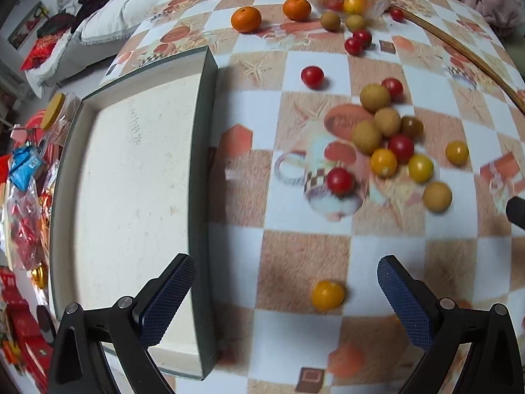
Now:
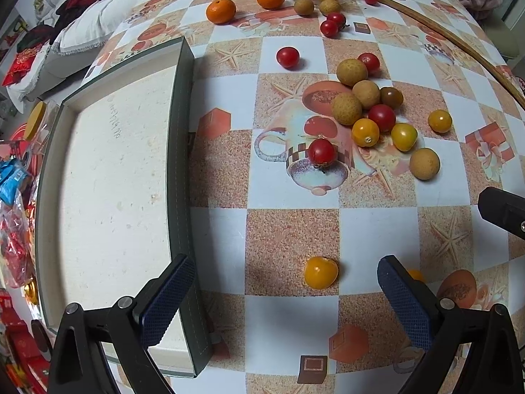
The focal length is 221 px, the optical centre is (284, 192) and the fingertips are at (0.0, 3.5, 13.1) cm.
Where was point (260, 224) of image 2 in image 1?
[275, 245]
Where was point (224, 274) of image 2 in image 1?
[237, 289]
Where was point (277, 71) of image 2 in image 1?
[301, 90]
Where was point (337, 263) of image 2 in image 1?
[344, 287]
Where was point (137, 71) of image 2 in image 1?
[159, 76]
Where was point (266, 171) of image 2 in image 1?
[284, 193]
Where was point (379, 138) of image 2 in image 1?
[396, 169]
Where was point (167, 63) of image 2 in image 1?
[190, 72]
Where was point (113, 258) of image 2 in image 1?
[129, 263]
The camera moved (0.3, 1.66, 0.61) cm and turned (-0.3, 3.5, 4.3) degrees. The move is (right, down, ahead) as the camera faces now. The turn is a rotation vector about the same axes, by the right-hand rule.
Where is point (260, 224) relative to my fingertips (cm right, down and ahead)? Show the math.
Match in image 1: (275, 245)
Lens distortion: small
Corrected for the turn = (275, 245) rotated by (0.3, -3.5, -4.3) degrees = (265, 245)
Shift in y = 245 - 224 = 21 px
Pixels from centre = 245 - 192 = 53 px
Depth = (focal length × move down - pixels from centre × move ahead) / shift = (221 × 1.66 - 53 × 0.61) / 21 = (366.86 - 32.33) / 21 = 334.53 / 21 = 15.9 cm
Right of the camera = (x - centre x) × depth / focal length = (260 - 284) × 15.9 / 221 = -1.7 cm
Down from the camera = (y - centre y) × depth / focal length = (224 - 192) × 15.9 / 221 = 2.3 cm
Offset = (right, down, depth) - fingertips = (-1.7, 2.3, 15.9) - (0.0, 3.5, 13.1) = (-1.7, -1.2, 2.8) cm
Between the fingers? no
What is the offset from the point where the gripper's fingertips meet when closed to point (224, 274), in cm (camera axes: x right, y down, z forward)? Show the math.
Match in image 1: (237, 289)
Lens distortion: too large to triangulate
Estimated depth ≈ 14.5 cm
Right of the camera ≈ -4.3 cm
Down from the camera ≈ 5.9 cm
Offset = (right, down, depth) - fingertips = (-4.3, 5.9, 14.5) - (0.0, 3.5, 13.1) = (-4.3, 2.4, 1.4) cm
Between the fingers? no
